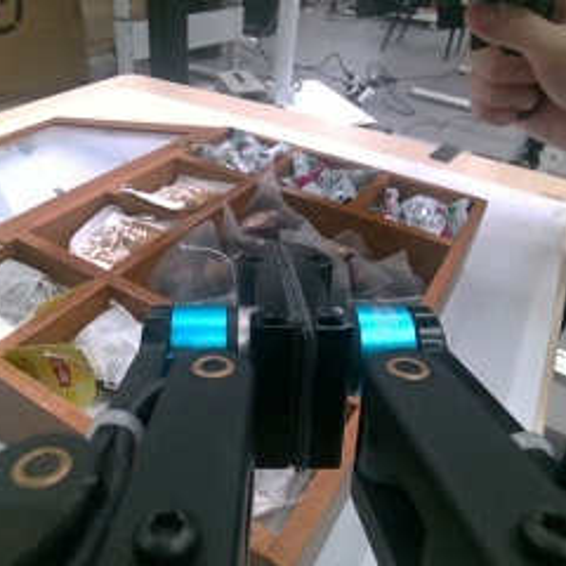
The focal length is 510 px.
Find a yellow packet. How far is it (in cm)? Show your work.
Location: (53, 362)
Edges: (31, 347), (95, 391)
Span in pixels = √((95 − 31)² + (391 − 347)²) = 78 px
Actual span ≈ 2.8 cm
Distance from the camera = focal length × actual span / span in pixels = 510 × 2.8 / 78 = 18.3 cm
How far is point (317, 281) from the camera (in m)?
0.099
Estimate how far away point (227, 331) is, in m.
0.089
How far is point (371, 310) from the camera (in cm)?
9.2
